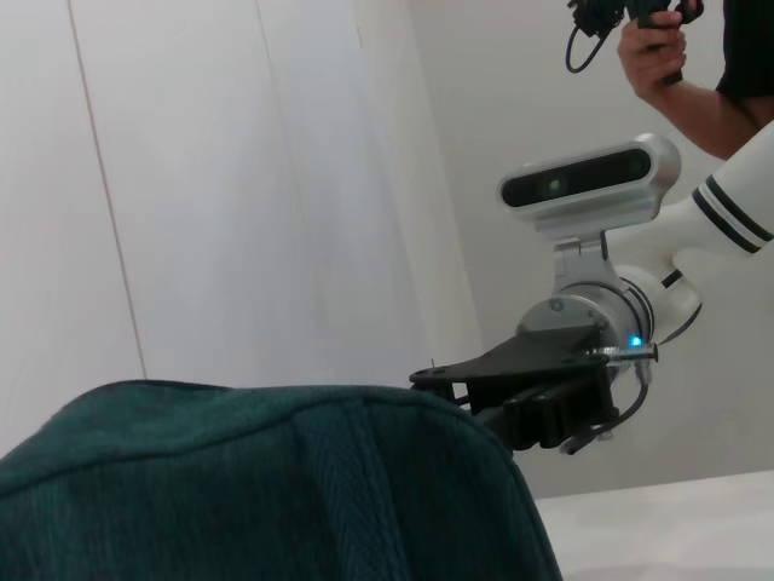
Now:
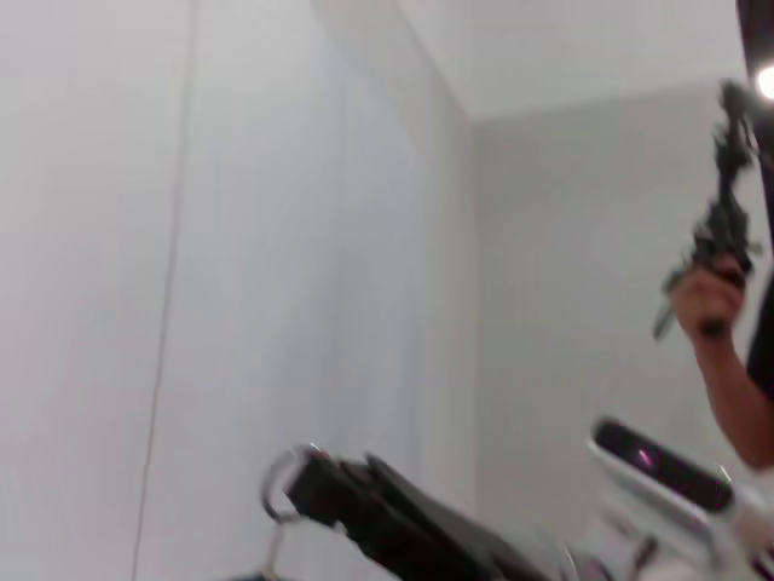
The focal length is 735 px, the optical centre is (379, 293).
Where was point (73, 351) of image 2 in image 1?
[24, 225]
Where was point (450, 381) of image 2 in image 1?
[427, 185]
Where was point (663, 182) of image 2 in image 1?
out of view
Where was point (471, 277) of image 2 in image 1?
[425, 72]
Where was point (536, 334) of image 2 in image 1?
[504, 116]
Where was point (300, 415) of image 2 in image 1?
[285, 247]
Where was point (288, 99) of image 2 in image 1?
out of view
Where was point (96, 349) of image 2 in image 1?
[48, 218]
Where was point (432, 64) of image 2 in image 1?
out of view
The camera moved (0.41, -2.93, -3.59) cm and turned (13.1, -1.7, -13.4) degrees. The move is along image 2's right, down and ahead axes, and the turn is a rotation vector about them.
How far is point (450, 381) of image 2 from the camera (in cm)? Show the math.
Same point in image 1: (427, 185)
Lens distortion: small
Corrected for the turn = (427, 185) rotated by (-13.1, 1.7, 13.4) degrees = (453, 369)
Shift in y = 369 - 381 = -12 px
Pixels from centre = 369 - 293 = 76 px
Depth = (focal length * move down - pixels from centre * move ahead) / shift = (735 * (-2.93) - 76 * (-3.59)) / (-12) = (-2153.55 - (-272.84)) / (-12) = -1880.71 / (-12) = 156.7 cm
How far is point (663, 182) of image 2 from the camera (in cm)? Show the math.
Same point in image 1: out of view, so can't triangulate
Depth ≈ 165.8 cm
